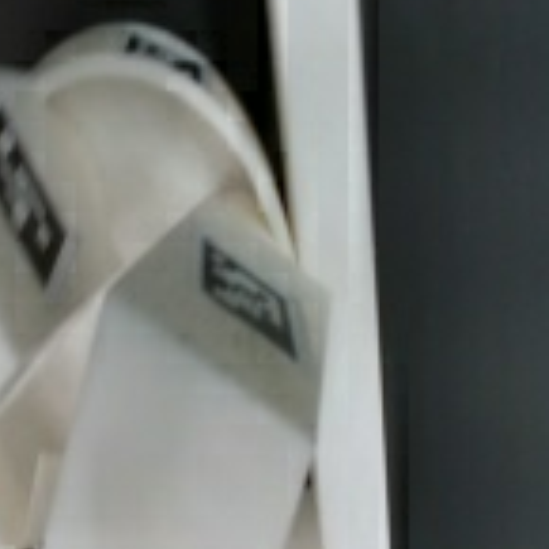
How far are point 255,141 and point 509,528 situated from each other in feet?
0.434

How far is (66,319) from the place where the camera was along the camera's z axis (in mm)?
118

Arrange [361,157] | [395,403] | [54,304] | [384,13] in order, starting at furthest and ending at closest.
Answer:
[395,403] → [384,13] → [361,157] → [54,304]

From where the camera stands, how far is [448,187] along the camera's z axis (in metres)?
0.194

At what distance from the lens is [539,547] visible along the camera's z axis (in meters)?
0.227

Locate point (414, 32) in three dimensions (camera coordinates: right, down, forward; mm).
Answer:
(42, -41, 183)

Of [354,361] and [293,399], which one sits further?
[354,361]

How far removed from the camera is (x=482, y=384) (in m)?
0.210

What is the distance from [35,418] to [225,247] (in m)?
0.088

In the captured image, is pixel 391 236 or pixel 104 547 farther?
pixel 391 236

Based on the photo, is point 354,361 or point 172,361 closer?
point 172,361

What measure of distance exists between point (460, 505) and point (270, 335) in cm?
13.2

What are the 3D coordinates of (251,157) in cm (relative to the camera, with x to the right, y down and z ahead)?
(-0.6, -1.7, 15.7)

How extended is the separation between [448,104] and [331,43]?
5.5 cm

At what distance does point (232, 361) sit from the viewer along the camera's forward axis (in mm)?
96

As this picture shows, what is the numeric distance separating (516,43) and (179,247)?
0.402 feet

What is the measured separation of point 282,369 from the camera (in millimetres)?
107

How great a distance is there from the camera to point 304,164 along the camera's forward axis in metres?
0.158

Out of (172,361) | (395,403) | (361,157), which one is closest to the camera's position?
(172,361)

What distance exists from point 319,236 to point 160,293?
72mm

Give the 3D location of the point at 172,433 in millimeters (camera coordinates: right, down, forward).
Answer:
(-16, 14, 92)

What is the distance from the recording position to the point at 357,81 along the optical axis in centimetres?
15.4

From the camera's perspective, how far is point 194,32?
0.177 meters
